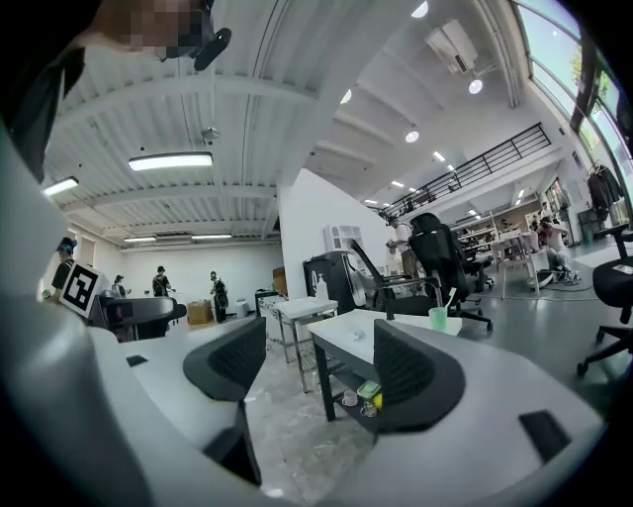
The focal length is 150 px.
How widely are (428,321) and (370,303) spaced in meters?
1.614

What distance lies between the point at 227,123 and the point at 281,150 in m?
0.812

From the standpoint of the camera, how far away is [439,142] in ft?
12.511

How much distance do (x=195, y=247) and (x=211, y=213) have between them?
1912 millimetres

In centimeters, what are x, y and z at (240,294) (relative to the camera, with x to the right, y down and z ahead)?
(-254.6, 152.2, 461.6)

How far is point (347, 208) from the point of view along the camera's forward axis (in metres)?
4.066

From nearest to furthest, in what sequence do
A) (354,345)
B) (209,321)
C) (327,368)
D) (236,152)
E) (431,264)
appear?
1. (354,345)
2. (327,368)
3. (431,264)
4. (236,152)
5. (209,321)

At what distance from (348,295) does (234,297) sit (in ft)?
13.851

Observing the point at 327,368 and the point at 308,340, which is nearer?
the point at 327,368

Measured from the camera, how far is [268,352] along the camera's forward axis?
196.7 cm

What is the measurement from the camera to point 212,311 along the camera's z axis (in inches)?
164.08

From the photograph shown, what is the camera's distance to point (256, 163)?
2.086 meters

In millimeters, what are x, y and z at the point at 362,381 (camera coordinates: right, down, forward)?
(255, 738, 657)

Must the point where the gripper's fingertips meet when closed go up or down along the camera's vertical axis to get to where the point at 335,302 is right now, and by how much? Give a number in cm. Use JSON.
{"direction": "down", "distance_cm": 44.3}

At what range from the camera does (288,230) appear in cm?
233.3

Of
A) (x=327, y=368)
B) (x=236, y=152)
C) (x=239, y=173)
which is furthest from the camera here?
(x=239, y=173)

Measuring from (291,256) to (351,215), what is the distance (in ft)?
8.055

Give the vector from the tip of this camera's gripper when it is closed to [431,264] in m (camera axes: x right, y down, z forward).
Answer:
(1.053, 0.089, 1.060)

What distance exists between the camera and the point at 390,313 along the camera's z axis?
708 mm

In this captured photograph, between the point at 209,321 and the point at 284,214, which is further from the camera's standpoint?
the point at 209,321

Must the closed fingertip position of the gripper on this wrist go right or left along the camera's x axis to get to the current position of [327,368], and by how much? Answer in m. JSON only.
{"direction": "right", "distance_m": 0.076}

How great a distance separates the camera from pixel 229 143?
5.162ft

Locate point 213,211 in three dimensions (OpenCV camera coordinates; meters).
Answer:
(-2.561, -0.937, 3.229)

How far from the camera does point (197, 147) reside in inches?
56.99

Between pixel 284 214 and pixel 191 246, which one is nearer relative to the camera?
pixel 284 214

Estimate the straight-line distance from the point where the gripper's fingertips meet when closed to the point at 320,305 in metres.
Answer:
1.287

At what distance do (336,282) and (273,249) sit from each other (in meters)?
4.046
